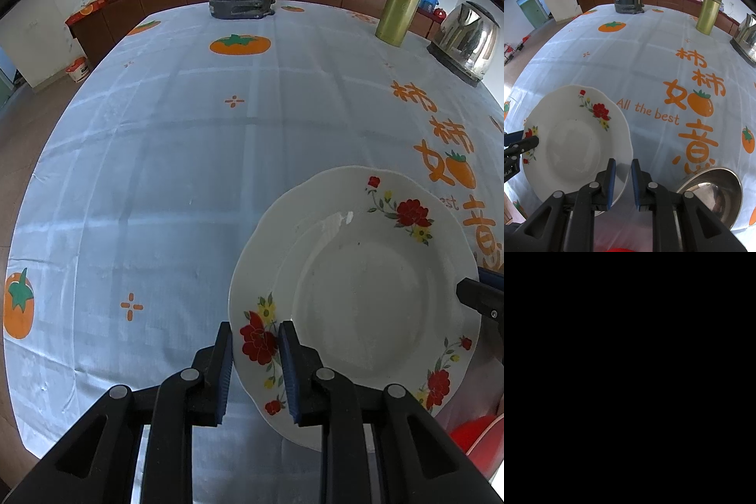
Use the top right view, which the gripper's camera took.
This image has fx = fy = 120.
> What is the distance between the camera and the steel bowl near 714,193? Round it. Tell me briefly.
The steel bowl near 714,193 sits 5 inches from the camera.
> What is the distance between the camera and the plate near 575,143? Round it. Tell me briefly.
The plate near 575,143 sits 6 inches from the camera.
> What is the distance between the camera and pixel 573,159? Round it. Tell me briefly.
Pixel 573,159 sits 6 inches from the camera.
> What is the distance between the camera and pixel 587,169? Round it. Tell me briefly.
Pixel 587,169 sits 6 inches from the camera.
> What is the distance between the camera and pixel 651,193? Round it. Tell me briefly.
Pixel 651,193 sits 3 inches from the camera.
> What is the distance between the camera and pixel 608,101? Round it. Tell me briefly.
Pixel 608,101 sits 5 inches from the camera.
